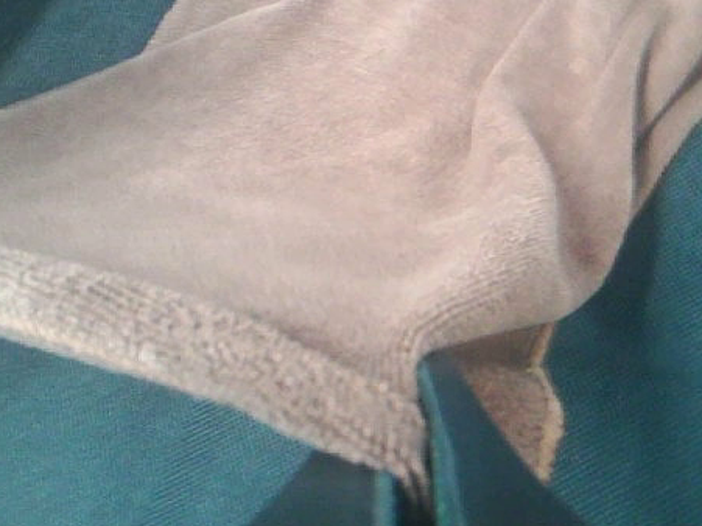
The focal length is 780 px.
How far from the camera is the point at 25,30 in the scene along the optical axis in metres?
0.38

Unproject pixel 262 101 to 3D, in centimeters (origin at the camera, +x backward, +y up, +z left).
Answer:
(-29.7, 6.2, 3.4)

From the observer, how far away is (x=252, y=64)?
0.997 ft

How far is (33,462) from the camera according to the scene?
11.83 inches

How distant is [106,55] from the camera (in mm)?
352

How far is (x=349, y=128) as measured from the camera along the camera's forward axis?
0.28 meters

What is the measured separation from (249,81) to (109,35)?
3.70 inches

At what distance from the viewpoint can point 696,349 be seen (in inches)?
9.25

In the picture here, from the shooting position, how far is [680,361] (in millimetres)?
235

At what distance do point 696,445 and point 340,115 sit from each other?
0.16 meters

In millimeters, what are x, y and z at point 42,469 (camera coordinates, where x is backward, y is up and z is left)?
(-298, -74, 111)

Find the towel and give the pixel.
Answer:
(344,190)

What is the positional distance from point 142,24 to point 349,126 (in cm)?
12.8

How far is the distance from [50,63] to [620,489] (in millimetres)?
297

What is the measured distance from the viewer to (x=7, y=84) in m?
0.36
